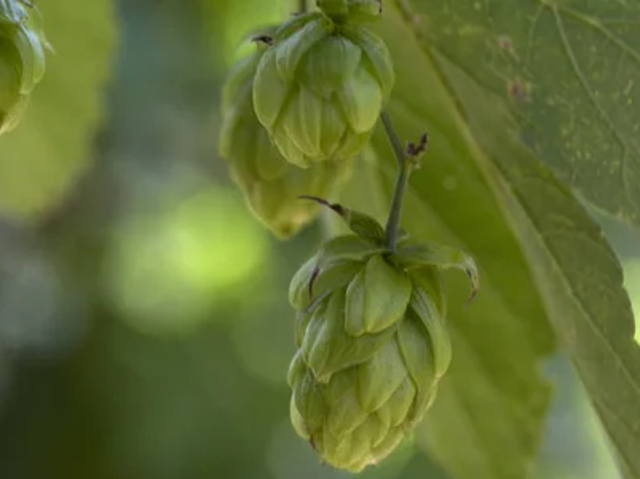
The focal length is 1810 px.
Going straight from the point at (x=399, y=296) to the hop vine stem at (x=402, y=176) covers 1.9 cm.
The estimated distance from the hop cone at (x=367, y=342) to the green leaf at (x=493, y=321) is 6.5 cm.
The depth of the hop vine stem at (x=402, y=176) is 28.1 cm.
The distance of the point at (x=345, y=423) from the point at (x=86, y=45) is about 14.7 cm.
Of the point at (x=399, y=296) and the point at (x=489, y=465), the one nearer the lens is the point at (x=399, y=296).
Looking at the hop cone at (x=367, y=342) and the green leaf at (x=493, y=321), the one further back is the green leaf.
